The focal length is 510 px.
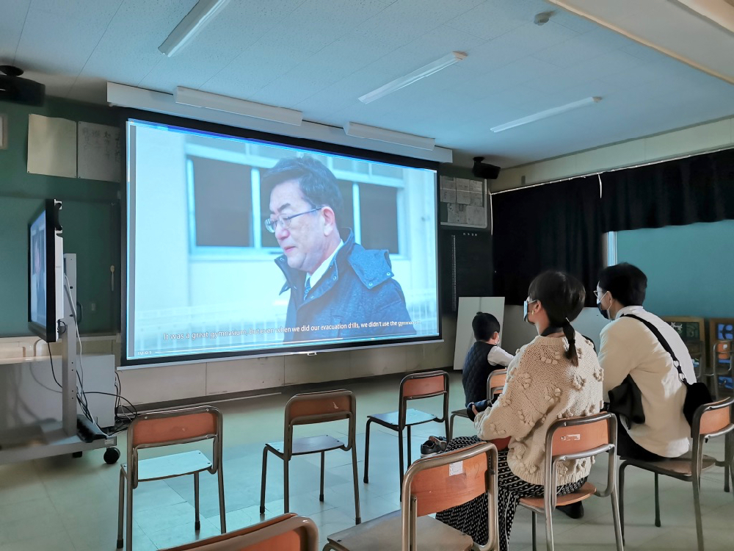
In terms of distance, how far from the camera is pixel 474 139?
6176 millimetres

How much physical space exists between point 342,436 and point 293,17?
121 inches

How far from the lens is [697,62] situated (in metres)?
3.81

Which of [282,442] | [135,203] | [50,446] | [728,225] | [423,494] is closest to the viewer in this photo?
[423,494]

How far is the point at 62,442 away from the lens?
331 centimetres

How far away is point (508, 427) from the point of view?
1907mm

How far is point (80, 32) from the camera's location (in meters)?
3.43

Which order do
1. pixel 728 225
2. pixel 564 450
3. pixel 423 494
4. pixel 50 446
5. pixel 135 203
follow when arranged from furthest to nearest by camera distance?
pixel 728 225
pixel 135 203
pixel 50 446
pixel 564 450
pixel 423 494

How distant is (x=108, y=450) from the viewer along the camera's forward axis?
3.50 meters

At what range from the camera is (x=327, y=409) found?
97.4 inches

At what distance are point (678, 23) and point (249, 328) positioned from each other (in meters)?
4.11

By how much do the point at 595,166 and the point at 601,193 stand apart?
349 millimetres

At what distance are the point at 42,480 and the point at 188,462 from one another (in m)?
1.54

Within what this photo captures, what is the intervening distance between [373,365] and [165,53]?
4242 mm

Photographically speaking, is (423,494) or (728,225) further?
(728,225)

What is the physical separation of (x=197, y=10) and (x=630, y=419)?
3.27 meters

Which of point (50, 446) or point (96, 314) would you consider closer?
point (50, 446)

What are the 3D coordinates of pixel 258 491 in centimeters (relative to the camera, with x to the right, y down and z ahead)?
(-65, 129, 305)

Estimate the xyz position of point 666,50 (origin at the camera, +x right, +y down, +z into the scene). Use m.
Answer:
(2.11, -1.58, 3.61)

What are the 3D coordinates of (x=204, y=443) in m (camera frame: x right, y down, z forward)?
(-1.30, 1.34, 4.10)

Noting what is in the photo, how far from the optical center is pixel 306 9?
3.19m

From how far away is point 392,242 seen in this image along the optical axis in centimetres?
607

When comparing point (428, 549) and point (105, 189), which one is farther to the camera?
point (105, 189)
